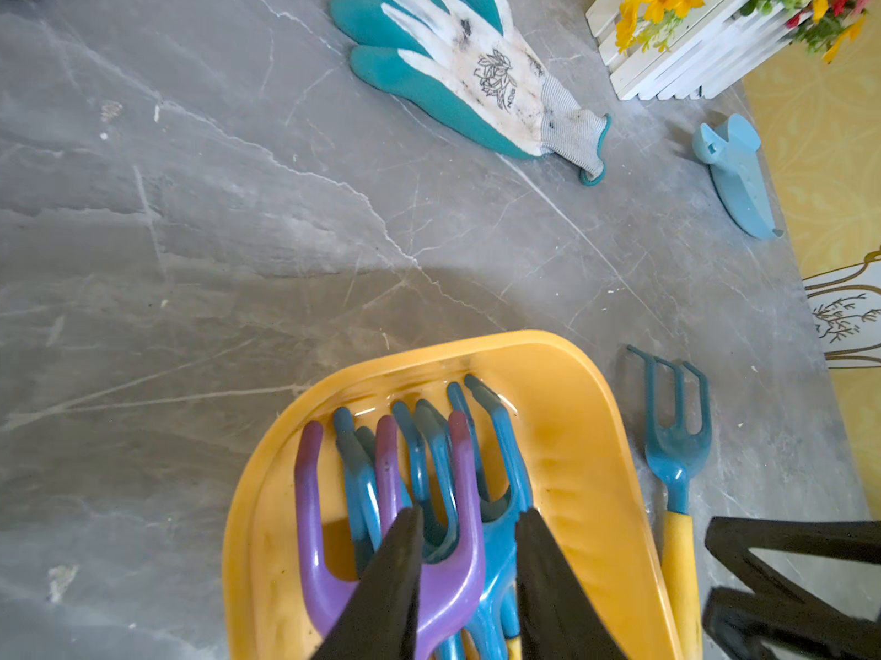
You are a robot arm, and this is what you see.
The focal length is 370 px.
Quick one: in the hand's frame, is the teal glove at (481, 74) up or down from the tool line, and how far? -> up: 0.115 m
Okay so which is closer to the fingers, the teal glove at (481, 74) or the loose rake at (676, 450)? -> the loose rake
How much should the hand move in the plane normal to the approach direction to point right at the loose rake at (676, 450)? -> right: 0.153 m, down: 0.110 m
